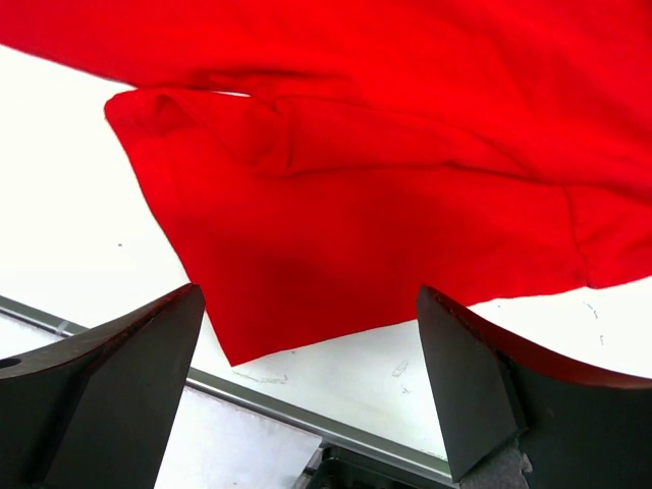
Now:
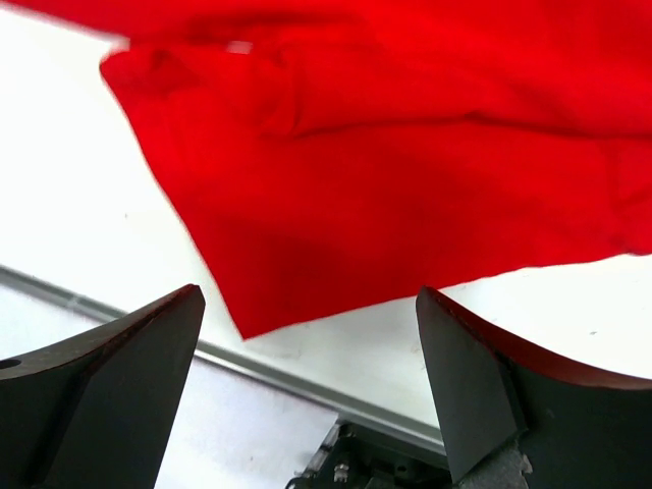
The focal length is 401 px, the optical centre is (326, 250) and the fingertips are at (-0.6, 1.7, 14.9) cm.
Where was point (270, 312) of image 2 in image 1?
[259, 337]
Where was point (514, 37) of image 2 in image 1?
[487, 99]
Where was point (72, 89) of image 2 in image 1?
[75, 126]
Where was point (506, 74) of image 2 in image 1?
[480, 130]
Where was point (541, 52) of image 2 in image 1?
[510, 113]
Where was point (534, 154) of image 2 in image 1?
[503, 198]
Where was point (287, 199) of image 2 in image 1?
[278, 231]
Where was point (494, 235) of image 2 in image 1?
[469, 268]
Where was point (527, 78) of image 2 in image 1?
[498, 134]
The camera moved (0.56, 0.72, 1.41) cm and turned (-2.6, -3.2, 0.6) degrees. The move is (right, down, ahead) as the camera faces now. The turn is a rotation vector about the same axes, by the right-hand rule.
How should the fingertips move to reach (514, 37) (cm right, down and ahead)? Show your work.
In image 1: (487, 99)
Lens distortion: small
Corrected for the turn = (487, 99) rotated by (2.6, 3.2, -0.6) degrees = (515, 72)
Parallax in y = 72 - 37 = 35 px
Pixels from centre = 72 - 250 = -178 px
Depth = (focal length * move down - pixels from centre * move ahead) / parallax = (401 * 0.72 - (-178) * 1.41) / 35 = (288.72 - (-250.98)) / 35 = 539.7 / 35 = 15.4 cm
Right of the camera ≈ 7.4 cm
Down from the camera ≈ -8.3 cm
Offset = (right, down, depth) - fingertips = (7.4, -8.3, 15.4) - (-0.6, 1.7, 14.9) = (8.0, -10.0, 0.5) cm
Would the fingertips close on that exact spot? no
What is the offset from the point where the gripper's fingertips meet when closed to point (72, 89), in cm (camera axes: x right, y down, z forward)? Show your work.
In image 1: (75, 126)
Lens distortion: small
Corrected for the turn = (75, 126) rotated by (2.6, 3.2, -0.6) degrees = (100, 113)
Parallax in x = 100 - 72 = 28 px
Pixels from centre = 100 - 326 = -226 px
Depth = (focal length * move right - pixels from centre * move ahead) / parallax = (401 * 0.56 - (-226) * 1.41) / 28 = (224.56 - (-318.66)) / 28 = 543.22 / 28 = 19.4 cm
Right of the camera ≈ -12.5 cm
Down from the camera ≈ -7.9 cm
Offset = (right, down, depth) - fingertips = (-12.5, -7.9, 19.4) - (-0.6, 1.7, 14.9) = (-11.9, -9.6, 4.5) cm
Would the fingertips close on that exact spot? no
